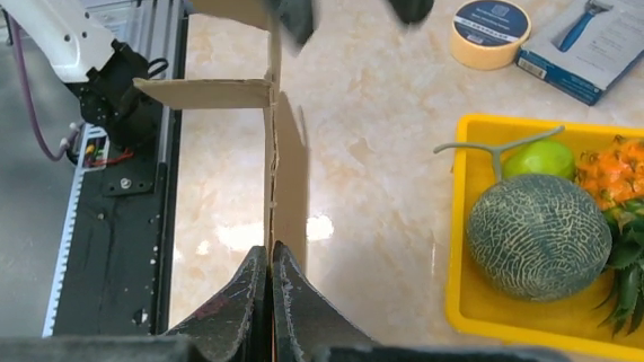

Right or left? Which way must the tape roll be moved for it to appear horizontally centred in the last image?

Left

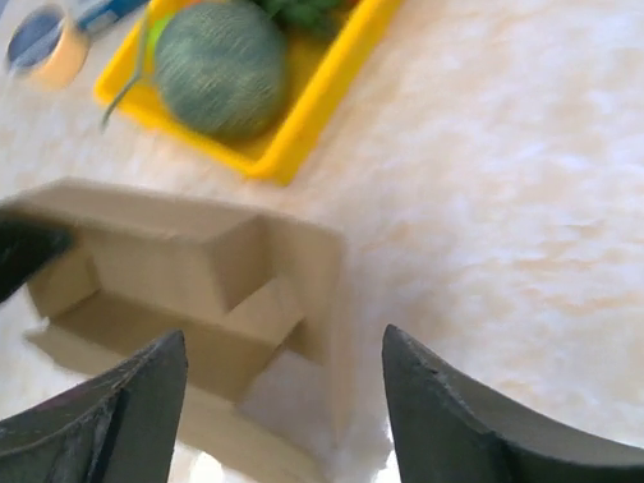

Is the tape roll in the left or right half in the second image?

Left

